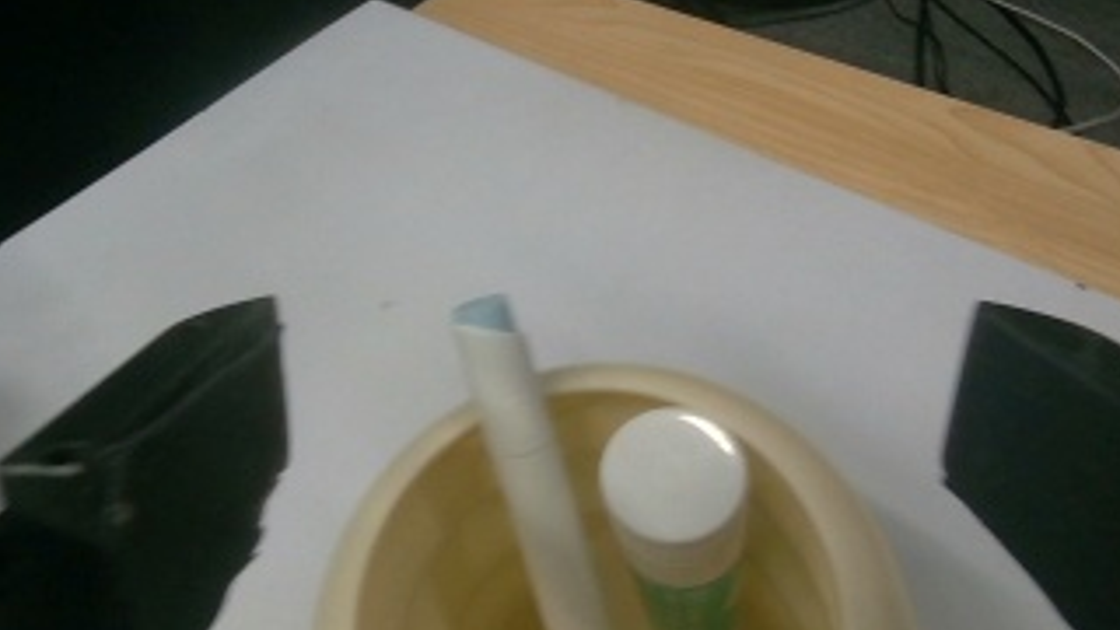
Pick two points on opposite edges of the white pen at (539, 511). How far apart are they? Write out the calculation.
Physical span ~ 1.2 cm
Endpoints: (512, 520), (576, 500)
Apparent span = sqrt((576 - 512)**2 + (520 - 500)**2) = 67 px
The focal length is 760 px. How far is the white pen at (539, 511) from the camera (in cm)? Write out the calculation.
Depth = focal length * physical span / apparent span = 760 * 1.2 / 67 = 13.6 cm
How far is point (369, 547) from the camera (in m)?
0.14
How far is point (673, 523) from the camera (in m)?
0.13
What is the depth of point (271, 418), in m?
0.08
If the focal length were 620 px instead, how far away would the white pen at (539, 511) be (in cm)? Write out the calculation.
Depth = focal length * physical span / apparent span = 620 * 1.2 / 67 = 11.1 cm
